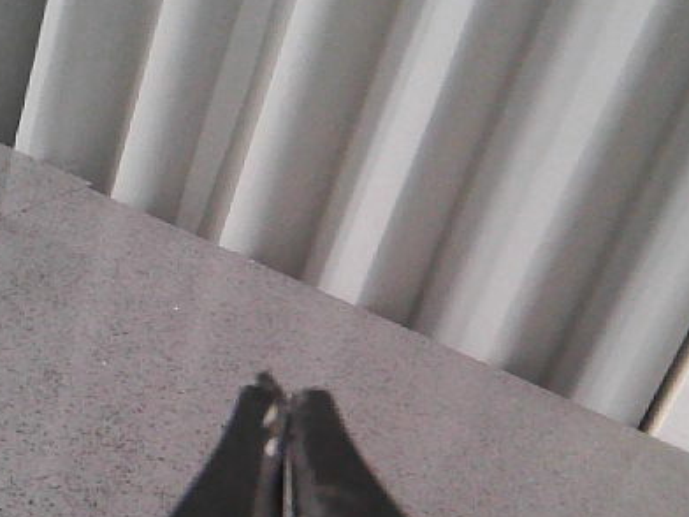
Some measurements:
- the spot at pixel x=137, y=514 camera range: 0.461 meters
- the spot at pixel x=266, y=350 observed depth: 0.666 meters
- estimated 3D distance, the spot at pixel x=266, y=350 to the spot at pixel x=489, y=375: 0.209 meters
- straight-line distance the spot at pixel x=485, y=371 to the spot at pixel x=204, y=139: 0.342 meters
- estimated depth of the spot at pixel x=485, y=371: 0.764 meters
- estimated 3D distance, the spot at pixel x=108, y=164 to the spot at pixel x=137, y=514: 0.495 meters
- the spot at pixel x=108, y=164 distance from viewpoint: 0.877 meters
